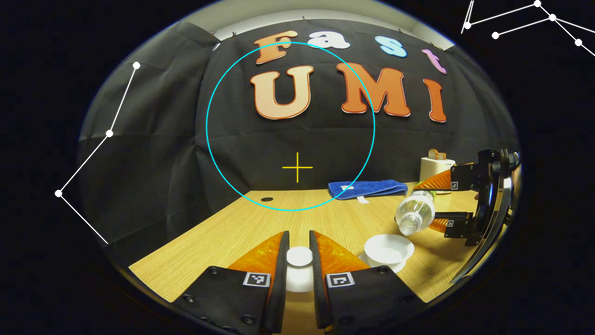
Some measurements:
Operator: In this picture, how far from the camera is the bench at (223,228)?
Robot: 0.36 metres
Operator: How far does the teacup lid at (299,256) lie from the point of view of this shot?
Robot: 0.10 metres
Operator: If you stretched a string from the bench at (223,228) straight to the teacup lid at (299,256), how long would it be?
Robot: 0.36 metres
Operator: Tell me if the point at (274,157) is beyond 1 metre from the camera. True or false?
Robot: false
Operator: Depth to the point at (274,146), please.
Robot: 0.68 metres
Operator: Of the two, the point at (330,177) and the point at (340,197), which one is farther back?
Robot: the point at (330,177)
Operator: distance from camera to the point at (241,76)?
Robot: 0.60 metres
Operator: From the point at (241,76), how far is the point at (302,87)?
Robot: 0.35 metres
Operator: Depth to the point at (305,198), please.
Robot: 0.63 metres
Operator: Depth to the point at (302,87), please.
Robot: 0.59 metres
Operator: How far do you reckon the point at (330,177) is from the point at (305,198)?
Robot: 0.18 metres
